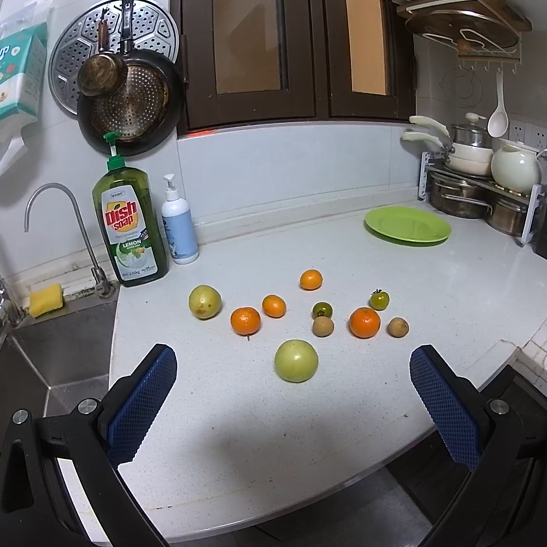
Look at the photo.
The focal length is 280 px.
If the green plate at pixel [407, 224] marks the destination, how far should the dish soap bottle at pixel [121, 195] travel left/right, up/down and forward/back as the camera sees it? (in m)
0.59 right / 0.02 down / 0.27 forward
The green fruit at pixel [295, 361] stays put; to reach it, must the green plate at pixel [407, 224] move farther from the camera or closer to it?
closer
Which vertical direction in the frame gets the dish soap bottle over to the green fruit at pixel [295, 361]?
down
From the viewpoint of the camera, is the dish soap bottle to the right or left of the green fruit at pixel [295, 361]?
left
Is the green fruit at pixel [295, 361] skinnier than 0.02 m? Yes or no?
no
